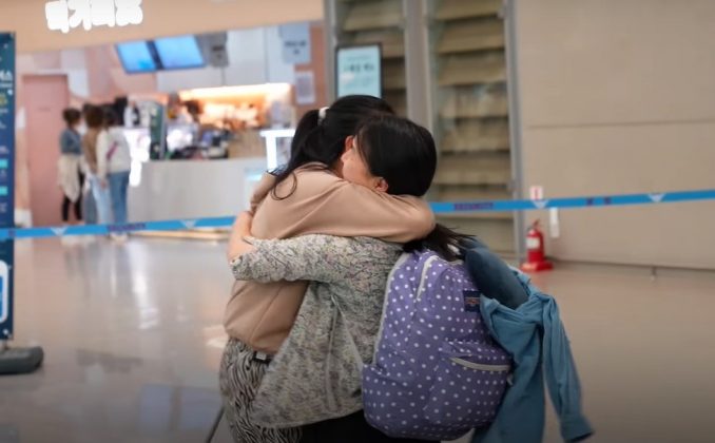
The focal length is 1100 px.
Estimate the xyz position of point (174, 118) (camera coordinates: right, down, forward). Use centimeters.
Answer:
(-202, -114, 1219)

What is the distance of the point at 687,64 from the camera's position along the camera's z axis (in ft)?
23.3

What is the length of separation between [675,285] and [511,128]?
77.9 inches

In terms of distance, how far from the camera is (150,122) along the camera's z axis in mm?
13984

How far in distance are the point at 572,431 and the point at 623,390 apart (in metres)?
2.58

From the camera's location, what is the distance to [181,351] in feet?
20.3

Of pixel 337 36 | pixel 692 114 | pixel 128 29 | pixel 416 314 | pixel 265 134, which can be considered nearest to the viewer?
pixel 416 314

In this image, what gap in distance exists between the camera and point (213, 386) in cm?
535

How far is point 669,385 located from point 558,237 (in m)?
3.61

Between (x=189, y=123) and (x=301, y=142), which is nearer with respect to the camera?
(x=301, y=142)

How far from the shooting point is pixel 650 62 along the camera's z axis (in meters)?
7.31

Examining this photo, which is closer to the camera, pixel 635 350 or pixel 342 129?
pixel 342 129

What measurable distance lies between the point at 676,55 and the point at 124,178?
24.1 ft

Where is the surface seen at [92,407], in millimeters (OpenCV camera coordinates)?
(-1210, 849, 5035)

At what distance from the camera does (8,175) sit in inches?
222

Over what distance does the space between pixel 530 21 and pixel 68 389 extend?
4.43 metres

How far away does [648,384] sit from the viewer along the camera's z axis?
496cm

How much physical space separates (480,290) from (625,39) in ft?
17.8

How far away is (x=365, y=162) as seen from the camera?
2.38m

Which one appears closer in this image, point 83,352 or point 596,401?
point 596,401

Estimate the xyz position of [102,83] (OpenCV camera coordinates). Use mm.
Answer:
(-3800, -2053, 16469)

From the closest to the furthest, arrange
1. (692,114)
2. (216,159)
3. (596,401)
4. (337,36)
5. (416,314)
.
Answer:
(416,314) < (596,401) < (692,114) < (337,36) < (216,159)

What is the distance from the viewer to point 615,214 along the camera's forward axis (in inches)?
320
